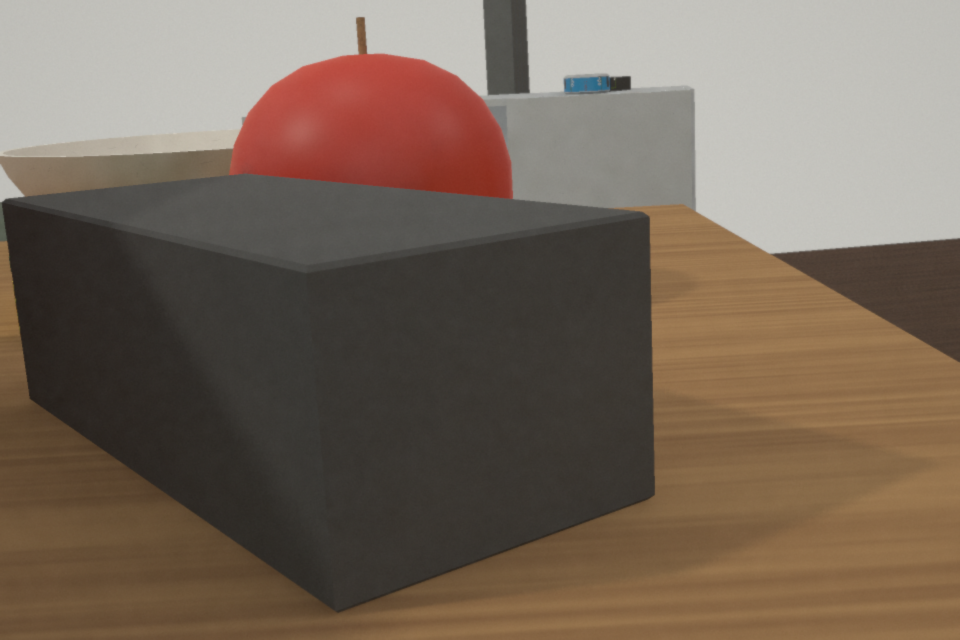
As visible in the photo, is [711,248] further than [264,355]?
Yes

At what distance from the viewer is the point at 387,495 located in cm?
15.1

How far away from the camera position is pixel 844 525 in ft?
0.555

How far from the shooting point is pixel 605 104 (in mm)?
2033

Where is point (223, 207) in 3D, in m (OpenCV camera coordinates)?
(-0.047, -0.021, 0.209)

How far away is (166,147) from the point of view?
57.1 centimetres

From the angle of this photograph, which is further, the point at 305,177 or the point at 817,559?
the point at 305,177

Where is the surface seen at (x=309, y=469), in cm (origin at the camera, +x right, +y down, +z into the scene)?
(-2.2, 1.9, 14.8)

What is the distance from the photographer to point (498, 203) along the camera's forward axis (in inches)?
7.58

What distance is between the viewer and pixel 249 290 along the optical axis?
0.153 m

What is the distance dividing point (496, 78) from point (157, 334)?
328.8 cm

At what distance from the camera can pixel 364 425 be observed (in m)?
0.147

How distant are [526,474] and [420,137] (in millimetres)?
146

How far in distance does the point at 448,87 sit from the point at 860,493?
0.555ft

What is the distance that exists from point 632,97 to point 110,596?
76.50 inches

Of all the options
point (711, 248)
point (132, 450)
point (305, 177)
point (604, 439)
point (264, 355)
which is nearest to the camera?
point (264, 355)

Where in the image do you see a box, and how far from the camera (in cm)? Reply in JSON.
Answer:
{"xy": [347, 363], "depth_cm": 14.4}

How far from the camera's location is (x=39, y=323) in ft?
0.792
